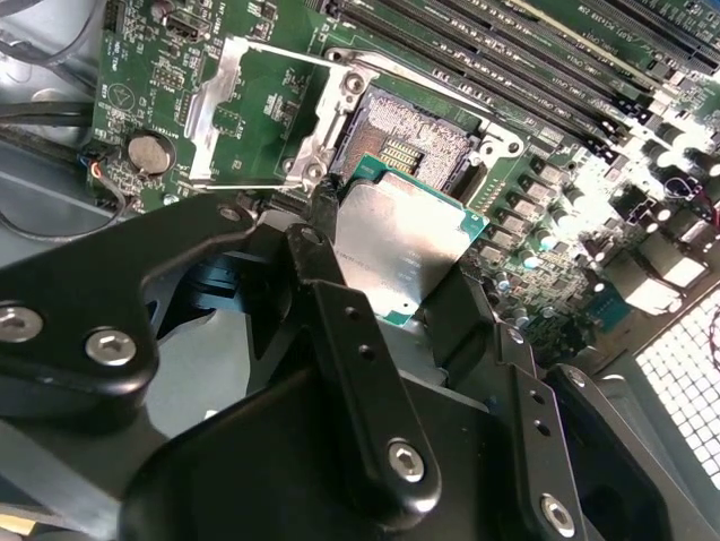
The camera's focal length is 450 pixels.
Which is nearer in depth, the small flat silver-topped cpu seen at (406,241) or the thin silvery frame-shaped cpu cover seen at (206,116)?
small flat silver-topped cpu
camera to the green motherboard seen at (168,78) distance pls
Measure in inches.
8.0
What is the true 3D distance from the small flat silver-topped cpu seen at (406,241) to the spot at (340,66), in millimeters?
93
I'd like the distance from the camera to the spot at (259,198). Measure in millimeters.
232
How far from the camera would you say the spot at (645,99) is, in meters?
0.195
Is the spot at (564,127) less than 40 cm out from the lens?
Yes.
